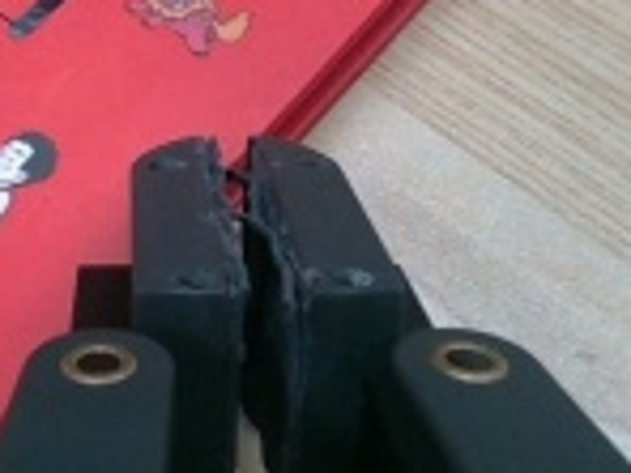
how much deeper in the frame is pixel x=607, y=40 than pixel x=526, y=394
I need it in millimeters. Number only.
62
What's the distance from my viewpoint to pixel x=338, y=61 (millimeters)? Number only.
112
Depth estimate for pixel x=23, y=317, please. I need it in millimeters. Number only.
90
